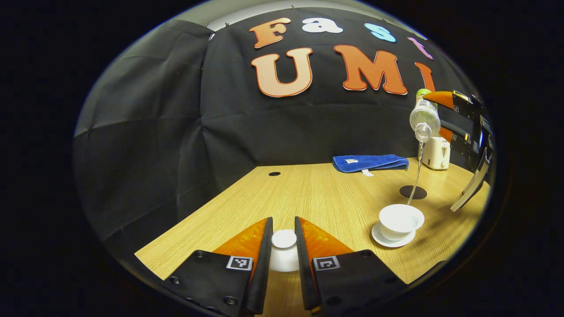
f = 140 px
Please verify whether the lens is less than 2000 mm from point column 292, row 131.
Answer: yes
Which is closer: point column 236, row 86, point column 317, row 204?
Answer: point column 317, row 204
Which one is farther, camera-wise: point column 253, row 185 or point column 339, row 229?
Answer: point column 253, row 185
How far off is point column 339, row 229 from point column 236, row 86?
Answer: 782 mm
